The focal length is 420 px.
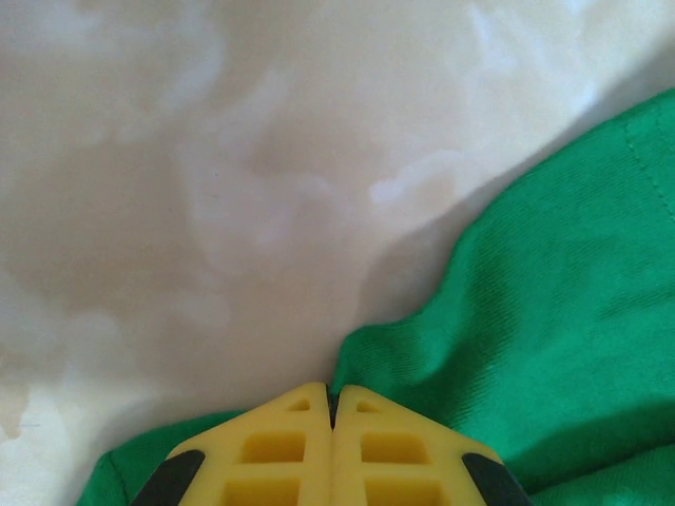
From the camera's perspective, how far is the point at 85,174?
80 millimetres

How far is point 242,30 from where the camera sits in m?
0.08

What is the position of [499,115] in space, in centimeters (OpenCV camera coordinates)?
(3.6, -3.0, 8.7)

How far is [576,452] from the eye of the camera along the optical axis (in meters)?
0.10

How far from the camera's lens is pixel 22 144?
78 mm

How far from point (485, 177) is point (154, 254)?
0.07 metres

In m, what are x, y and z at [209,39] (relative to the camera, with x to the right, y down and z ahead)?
(-0.023, -0.041, 0.078)

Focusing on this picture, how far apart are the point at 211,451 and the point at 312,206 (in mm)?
49

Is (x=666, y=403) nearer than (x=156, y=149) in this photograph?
No

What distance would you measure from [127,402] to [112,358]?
0.01m

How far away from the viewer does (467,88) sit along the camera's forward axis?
0.09 m

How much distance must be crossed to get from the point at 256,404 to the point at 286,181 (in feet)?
0.17

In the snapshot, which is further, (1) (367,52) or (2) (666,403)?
(2) (666,403)

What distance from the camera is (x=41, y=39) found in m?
0.07

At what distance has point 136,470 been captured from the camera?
0.09m

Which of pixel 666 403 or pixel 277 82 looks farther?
pixel 666 403

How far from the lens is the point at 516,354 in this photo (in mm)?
92

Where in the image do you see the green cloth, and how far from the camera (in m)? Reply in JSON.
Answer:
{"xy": [548, 317], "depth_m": 0.093}
